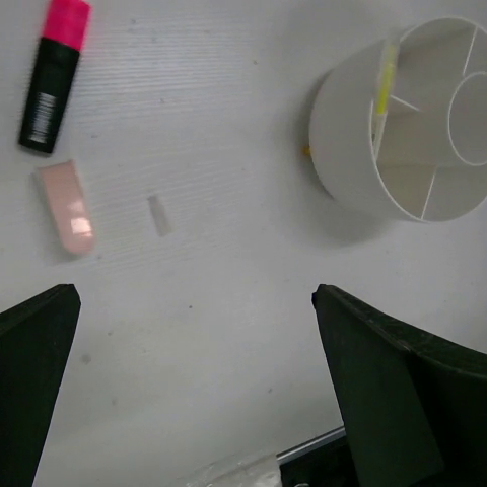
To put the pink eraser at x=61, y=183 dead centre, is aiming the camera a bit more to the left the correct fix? yes
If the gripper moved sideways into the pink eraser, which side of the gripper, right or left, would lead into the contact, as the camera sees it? left
